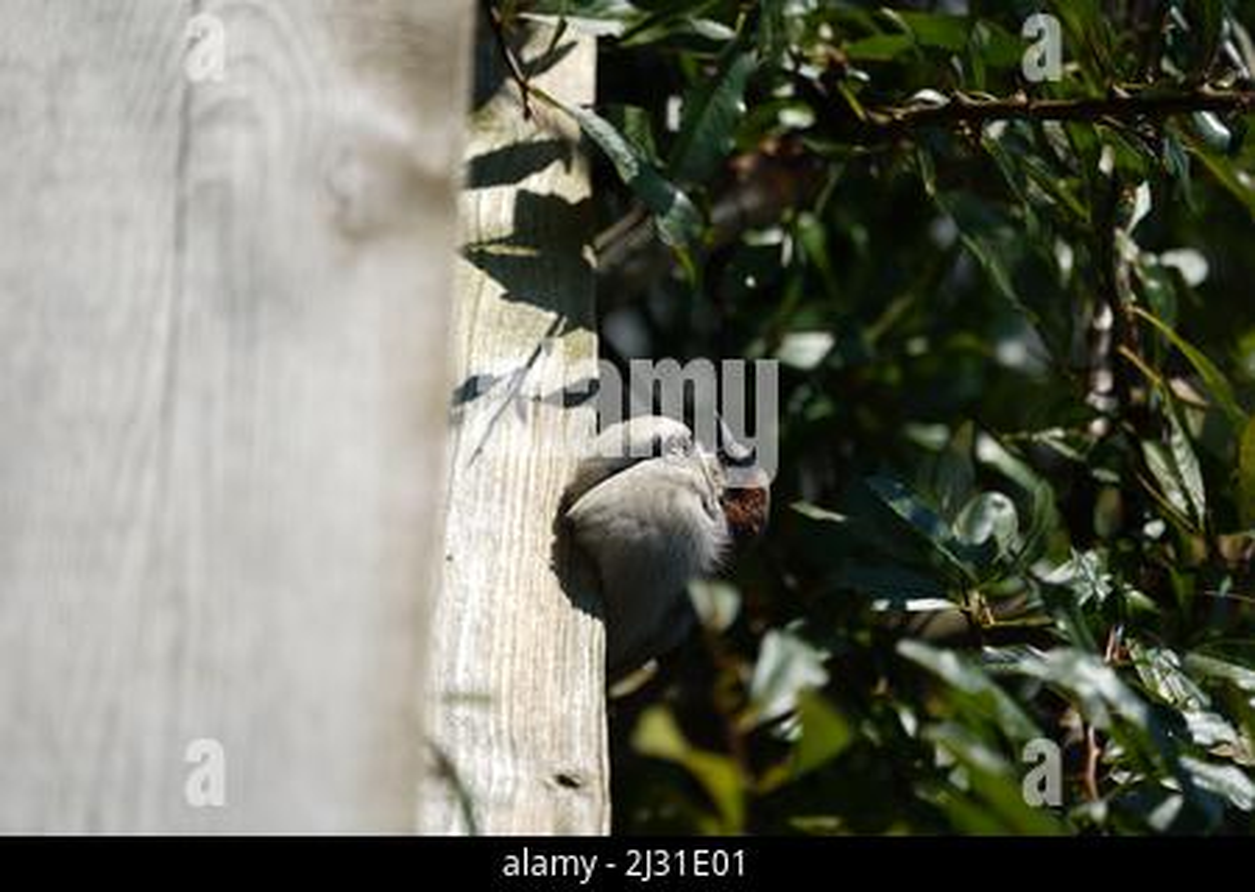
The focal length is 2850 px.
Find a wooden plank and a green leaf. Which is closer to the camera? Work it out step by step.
Wooden plank: at (522, 478), depth ≈ 96.5 cm
Green leaf: at (1086, 684), depth ≈ 85.4 cm
Comparison: 85.4 < 96.5
Closer to the camera: green leaf
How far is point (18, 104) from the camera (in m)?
0.863
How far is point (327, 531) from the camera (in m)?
0.753
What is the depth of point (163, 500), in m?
0.767
